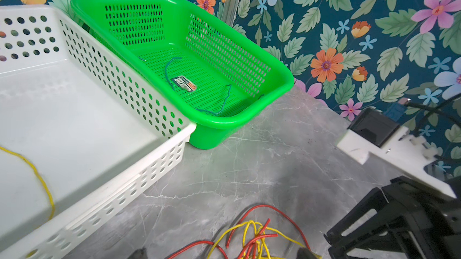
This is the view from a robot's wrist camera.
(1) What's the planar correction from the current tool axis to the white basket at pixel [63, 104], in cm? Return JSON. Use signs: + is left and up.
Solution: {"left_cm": 26.2, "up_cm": 2.1}
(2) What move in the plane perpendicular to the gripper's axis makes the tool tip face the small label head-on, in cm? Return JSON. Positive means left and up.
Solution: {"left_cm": 9.8, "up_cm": 3.7}
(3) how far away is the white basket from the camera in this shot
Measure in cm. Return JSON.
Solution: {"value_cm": 29.7}
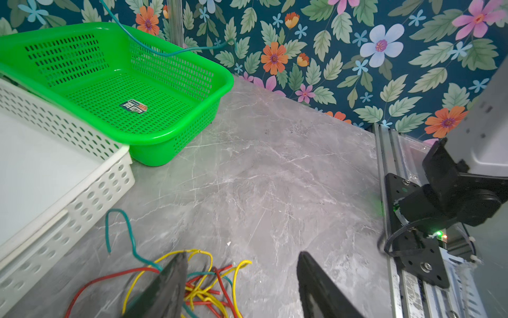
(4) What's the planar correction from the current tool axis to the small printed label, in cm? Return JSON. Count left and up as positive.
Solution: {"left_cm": 25.7, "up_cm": 1.0}
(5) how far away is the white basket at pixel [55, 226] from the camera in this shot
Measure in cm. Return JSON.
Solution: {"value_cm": 18.3}
